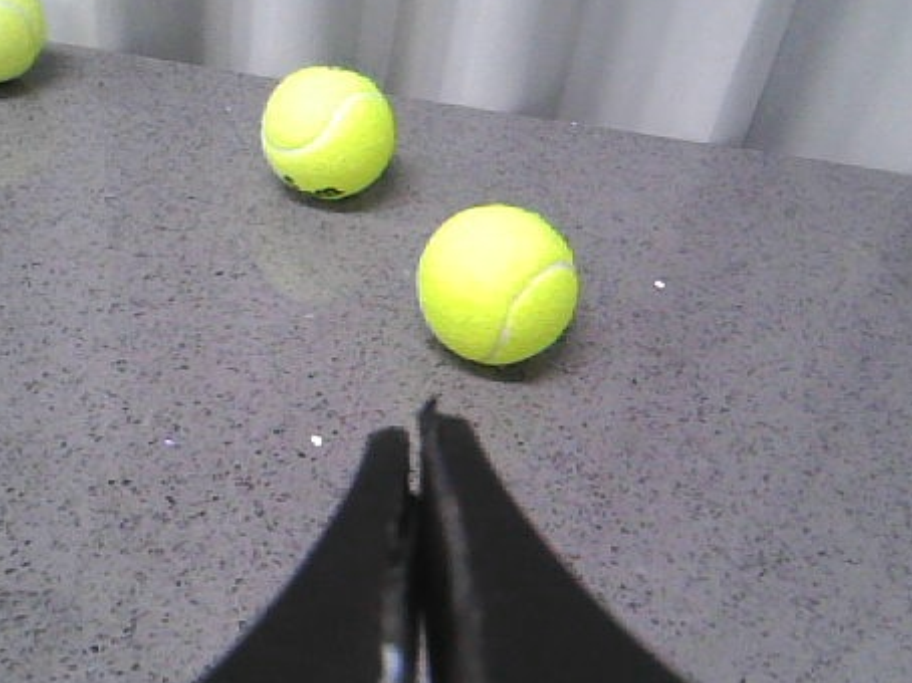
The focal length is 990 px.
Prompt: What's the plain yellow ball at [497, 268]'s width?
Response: 2.5 in

